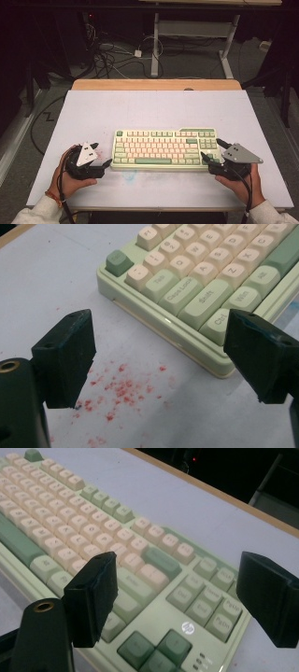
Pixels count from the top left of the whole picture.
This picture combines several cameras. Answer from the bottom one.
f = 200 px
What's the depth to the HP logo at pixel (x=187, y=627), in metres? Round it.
0.16 m
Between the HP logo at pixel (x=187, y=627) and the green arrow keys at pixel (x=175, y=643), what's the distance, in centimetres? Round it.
2 cm
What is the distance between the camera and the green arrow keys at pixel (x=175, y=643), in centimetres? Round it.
14 cm
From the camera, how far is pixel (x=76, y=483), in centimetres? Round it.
26 cm
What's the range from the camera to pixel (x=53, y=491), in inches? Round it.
10 in
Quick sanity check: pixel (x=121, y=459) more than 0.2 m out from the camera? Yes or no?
yes
